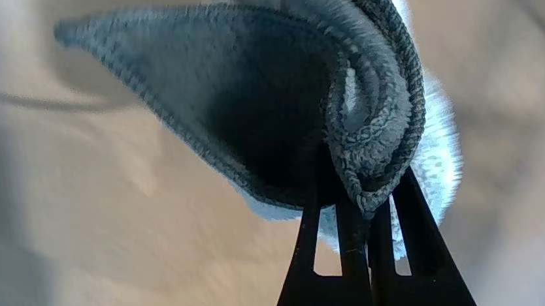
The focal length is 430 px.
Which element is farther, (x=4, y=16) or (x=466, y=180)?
(x=466, y=180)

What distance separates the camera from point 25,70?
0.255m

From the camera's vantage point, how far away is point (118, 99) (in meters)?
0.275

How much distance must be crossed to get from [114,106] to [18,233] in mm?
119

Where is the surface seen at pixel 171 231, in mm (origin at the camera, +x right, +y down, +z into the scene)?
(-77, 61, 340)

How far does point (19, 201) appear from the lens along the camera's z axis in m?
0.298

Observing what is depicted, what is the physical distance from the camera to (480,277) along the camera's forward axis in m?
0.458

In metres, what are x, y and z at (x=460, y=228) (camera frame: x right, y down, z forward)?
(0.188, 0.076, 0.405)

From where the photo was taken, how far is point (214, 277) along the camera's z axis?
1.239ft

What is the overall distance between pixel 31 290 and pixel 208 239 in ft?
0.442

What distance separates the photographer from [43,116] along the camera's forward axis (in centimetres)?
27.1

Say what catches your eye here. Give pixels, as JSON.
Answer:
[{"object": "bunched cloth", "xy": [268, 96]}]

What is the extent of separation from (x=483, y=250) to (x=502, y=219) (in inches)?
1.75

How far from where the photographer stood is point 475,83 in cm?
31.5

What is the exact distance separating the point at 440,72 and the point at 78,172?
26.2 cm

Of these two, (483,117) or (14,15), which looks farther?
(483,117)

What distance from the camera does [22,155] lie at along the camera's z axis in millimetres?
282

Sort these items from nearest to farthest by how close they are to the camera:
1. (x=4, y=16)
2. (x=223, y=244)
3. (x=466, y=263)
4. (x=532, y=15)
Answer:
(x=4, y=16) → (x=532, y=15) → (x=223, y=244) → (x=466, y=263)
